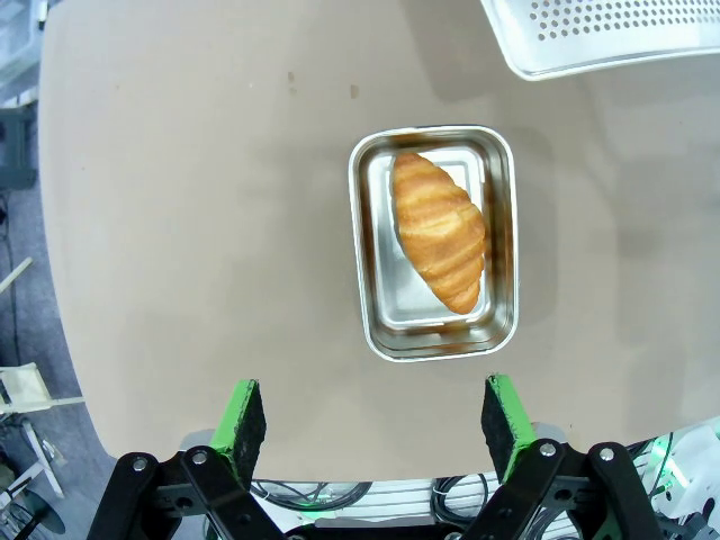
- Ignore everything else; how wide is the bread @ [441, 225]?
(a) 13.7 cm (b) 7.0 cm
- (b) 7.0 cm
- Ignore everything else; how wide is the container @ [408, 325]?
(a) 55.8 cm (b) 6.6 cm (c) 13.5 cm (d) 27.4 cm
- (c) 13.5 cm
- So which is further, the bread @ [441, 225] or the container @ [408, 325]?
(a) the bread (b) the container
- (b) the container
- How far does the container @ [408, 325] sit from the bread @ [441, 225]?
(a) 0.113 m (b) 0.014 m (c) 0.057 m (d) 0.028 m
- (a) 0.113 m
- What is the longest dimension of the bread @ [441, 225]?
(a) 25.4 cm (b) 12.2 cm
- (b) 12.2 cm
